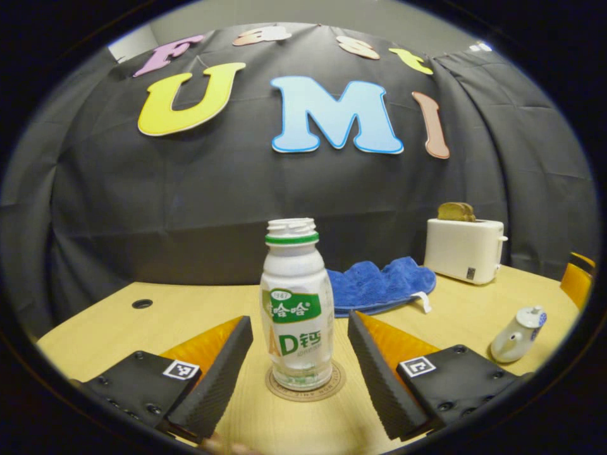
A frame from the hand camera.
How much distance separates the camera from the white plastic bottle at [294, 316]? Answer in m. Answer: 0.124
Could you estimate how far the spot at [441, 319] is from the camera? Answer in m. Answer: 0.258
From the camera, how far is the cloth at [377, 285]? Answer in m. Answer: 0.360
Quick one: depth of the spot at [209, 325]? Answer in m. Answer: 0.293
